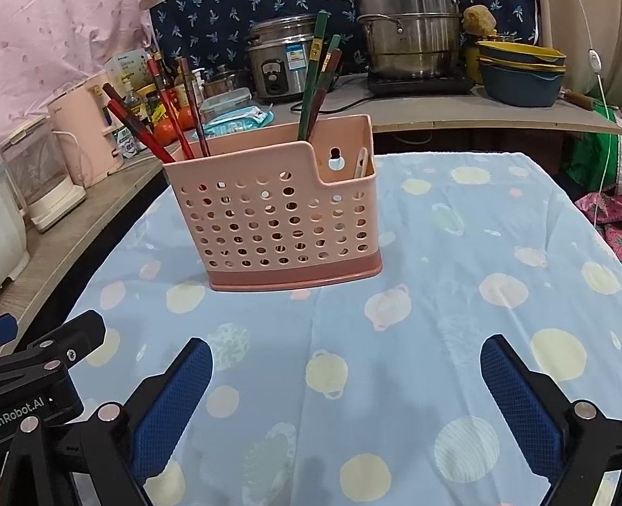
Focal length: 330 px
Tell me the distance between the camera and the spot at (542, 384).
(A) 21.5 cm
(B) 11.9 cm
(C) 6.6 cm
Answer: C
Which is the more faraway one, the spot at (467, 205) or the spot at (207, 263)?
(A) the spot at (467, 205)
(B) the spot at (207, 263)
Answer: A
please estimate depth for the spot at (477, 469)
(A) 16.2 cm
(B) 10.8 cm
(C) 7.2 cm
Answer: A
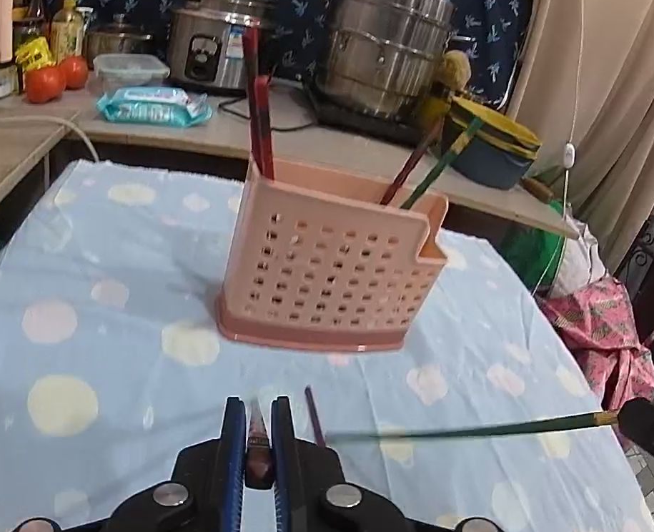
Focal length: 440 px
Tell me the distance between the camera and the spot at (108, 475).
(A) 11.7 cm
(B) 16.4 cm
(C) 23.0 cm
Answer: C
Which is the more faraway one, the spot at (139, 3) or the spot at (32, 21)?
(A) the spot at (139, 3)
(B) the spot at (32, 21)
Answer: A
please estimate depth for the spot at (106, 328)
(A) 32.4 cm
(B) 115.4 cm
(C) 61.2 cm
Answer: A
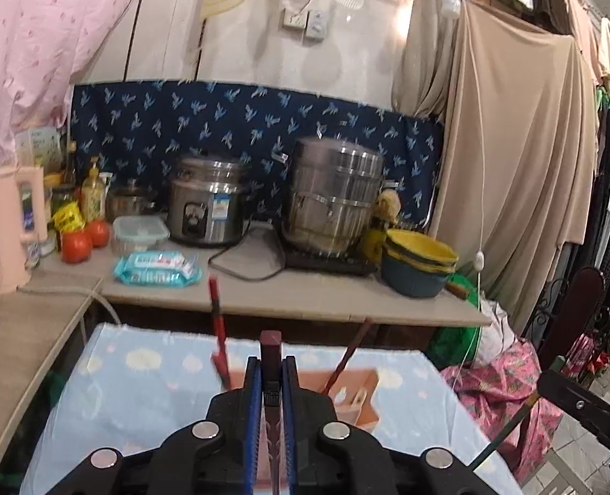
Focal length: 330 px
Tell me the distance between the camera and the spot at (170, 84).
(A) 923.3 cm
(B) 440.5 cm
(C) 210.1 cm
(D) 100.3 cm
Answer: D
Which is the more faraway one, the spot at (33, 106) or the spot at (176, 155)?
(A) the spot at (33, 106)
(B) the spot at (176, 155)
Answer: B
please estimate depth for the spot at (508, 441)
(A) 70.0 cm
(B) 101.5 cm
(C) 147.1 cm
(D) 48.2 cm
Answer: A
